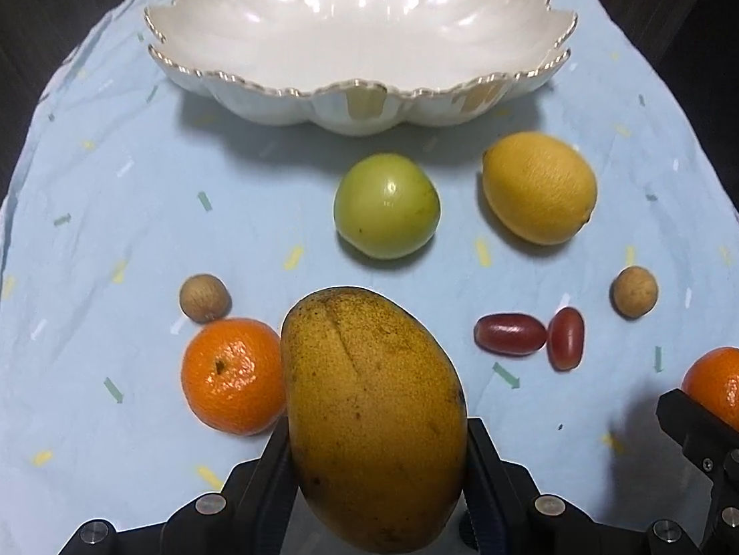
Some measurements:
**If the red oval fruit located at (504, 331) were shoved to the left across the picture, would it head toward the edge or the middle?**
the middle

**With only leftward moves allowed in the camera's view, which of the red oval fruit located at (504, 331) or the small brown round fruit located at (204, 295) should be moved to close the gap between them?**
the red oval fruit

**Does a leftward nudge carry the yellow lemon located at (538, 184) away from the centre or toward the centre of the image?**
toward the centre

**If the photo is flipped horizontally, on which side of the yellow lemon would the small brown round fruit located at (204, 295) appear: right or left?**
right

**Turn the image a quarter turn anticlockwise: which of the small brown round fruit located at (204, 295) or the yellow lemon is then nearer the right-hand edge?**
the small brown round fruit

